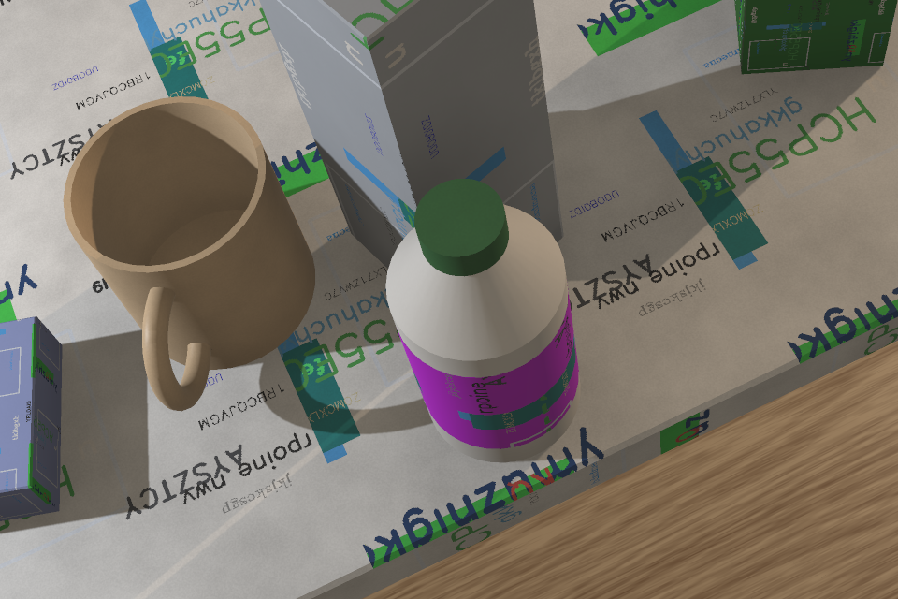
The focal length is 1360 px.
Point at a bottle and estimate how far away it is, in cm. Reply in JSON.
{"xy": [485, 323], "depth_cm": 46.0}
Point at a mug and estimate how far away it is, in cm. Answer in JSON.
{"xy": [177, 210], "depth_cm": 61.1}
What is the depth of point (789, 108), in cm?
61.1
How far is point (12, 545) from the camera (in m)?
0.563
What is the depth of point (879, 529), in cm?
141.9
